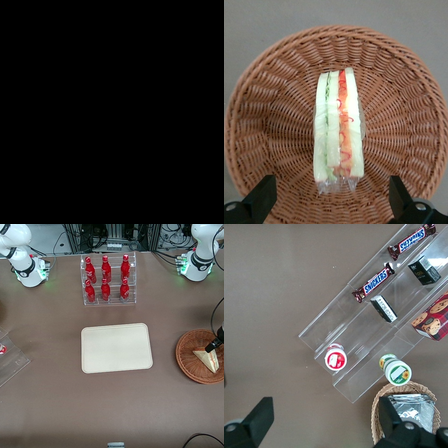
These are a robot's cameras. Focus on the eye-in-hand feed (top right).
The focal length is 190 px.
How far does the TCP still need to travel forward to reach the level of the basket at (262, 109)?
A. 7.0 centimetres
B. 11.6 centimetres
B
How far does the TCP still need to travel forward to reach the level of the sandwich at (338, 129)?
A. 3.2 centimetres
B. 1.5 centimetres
A
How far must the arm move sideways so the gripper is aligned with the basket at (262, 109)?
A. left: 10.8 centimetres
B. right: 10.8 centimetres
A
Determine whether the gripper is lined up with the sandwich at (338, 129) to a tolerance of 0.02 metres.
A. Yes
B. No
B
